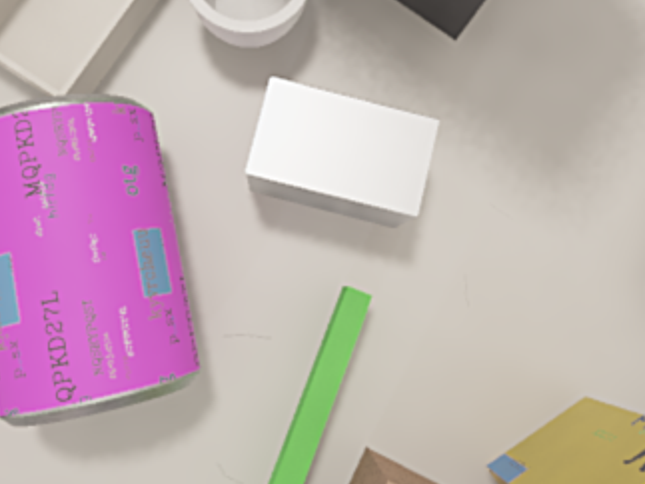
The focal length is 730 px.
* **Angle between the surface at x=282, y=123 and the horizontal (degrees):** 0
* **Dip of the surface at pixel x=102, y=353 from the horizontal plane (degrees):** 16
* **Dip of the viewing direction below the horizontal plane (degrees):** 84
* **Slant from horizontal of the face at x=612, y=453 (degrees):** 90
